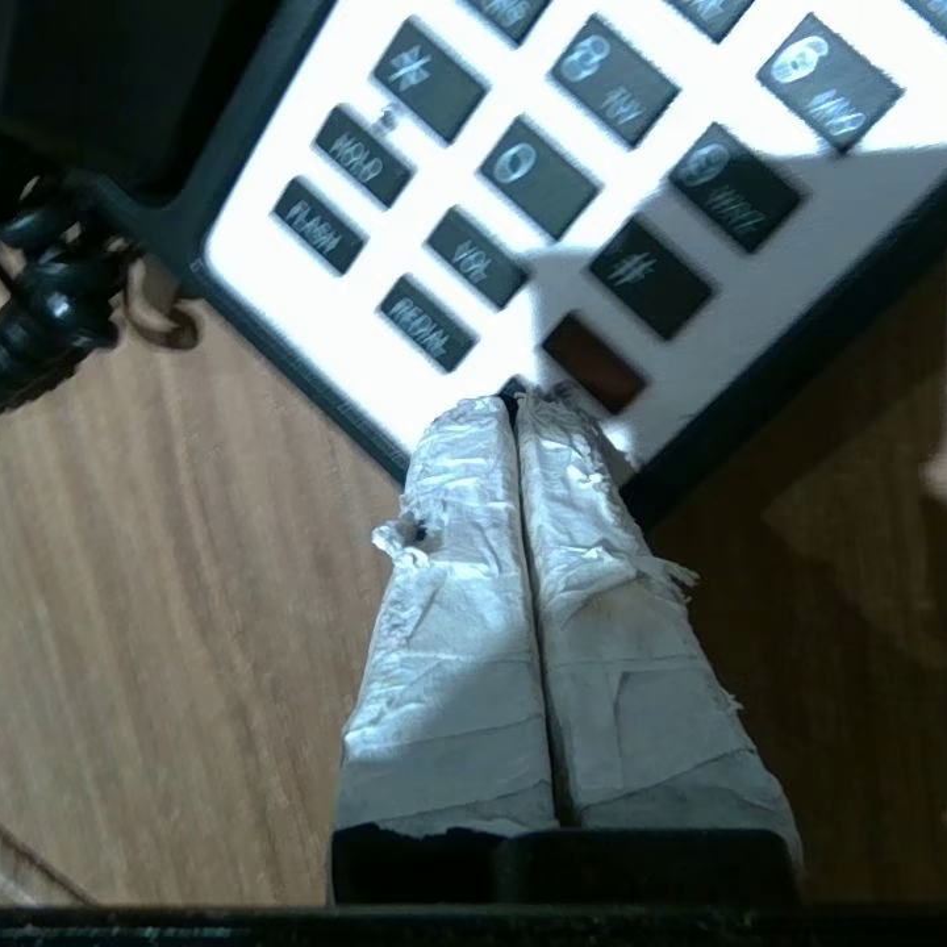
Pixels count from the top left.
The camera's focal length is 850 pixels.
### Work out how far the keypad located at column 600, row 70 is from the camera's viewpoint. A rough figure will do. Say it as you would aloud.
one hundred five millimetres

